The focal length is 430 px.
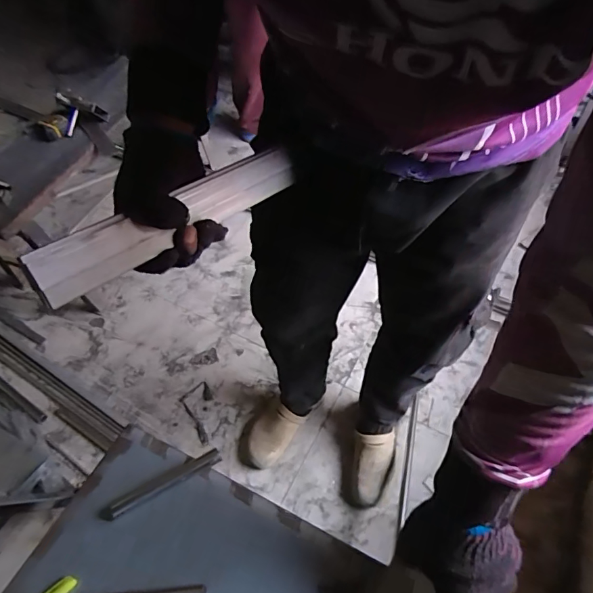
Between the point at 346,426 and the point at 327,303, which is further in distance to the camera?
the point at 346,426

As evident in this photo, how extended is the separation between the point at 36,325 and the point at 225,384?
64.8cm

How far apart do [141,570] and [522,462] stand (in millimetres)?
423

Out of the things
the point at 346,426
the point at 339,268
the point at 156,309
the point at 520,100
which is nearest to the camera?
the point at 520,100

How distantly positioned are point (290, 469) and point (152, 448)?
560mm

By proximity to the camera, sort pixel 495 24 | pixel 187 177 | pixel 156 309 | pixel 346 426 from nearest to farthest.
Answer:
1. pixel 495 24
2. pixel 187 177
3. pixel 346 426
4. pixel 156 309

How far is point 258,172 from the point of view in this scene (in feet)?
1.575

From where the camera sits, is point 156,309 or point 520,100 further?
point 156,309

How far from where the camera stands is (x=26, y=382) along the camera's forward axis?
1.229 metres

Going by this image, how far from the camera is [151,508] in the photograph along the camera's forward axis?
0.531m

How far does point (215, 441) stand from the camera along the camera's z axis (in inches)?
43.32

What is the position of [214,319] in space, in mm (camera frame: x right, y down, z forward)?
(-248, 69, 1317)

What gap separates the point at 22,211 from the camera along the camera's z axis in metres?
1.066

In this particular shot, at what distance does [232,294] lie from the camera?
4.481ft

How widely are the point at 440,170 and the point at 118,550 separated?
0.556 metres

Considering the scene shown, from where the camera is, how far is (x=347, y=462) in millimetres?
1059

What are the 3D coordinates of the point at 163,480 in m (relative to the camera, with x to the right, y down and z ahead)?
(-0.169, 0.234, 0.550)

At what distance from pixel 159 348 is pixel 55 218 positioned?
71.9 cm

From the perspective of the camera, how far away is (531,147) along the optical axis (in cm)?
42.7

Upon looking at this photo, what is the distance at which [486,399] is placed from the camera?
1.156ft

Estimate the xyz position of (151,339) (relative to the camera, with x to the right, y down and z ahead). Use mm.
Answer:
(-431, 127, 1286)

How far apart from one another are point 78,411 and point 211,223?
96.2 centimetres

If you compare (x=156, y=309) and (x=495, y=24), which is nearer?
(x=495, y=24)
